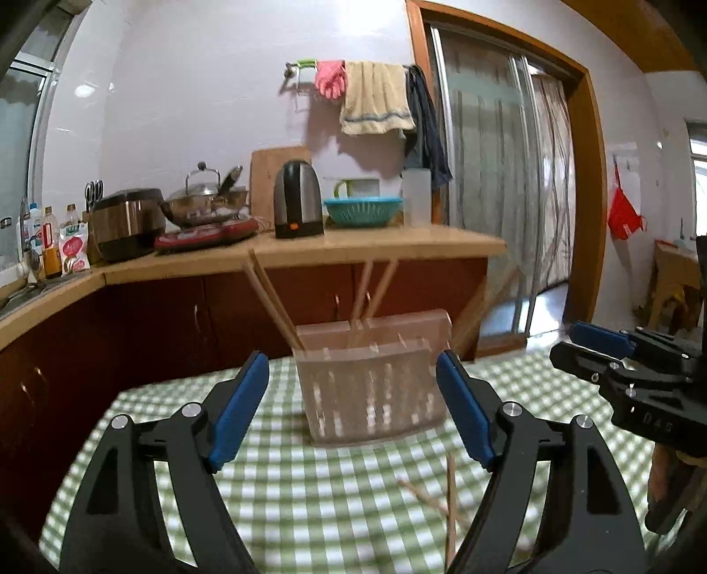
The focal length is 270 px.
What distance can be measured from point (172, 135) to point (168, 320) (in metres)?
0.93

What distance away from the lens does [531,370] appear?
1.335 ft

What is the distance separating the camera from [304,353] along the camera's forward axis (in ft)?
0.84

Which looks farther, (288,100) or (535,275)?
(535,275)

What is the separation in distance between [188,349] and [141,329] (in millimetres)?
166

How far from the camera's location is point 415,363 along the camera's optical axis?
0.27 metres

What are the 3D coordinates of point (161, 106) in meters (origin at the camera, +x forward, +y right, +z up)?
(0.862, -0.941, 0.883)

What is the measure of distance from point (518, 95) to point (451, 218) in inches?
40.43

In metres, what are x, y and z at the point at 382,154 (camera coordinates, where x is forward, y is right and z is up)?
(1.082, 0.126, 0.575)

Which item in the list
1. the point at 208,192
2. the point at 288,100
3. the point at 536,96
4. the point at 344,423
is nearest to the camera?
the point at 344,423

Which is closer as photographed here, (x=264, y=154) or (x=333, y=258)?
(x=333, y=258)

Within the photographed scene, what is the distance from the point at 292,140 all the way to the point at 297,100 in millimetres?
197

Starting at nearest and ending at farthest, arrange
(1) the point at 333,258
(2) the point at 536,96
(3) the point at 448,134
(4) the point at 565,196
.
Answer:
1. (1) the point at 333,258
2. (3) the point at 448,134
3. (2) the point at 536,96
4. (4) the point at 565,196

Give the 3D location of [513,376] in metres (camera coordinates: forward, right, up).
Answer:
(0.402, 0.281, -0.157)

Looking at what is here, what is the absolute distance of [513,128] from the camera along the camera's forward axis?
132.9 centimetres

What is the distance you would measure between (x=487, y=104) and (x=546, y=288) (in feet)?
4.64

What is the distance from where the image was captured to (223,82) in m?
0.89

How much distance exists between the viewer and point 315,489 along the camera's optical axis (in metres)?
0.24

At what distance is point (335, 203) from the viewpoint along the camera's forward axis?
0.87 meters

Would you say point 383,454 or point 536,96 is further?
point 536,96

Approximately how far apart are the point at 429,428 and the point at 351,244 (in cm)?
43.2

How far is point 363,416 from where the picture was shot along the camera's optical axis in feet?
0.93

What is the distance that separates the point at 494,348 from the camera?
157.7cm
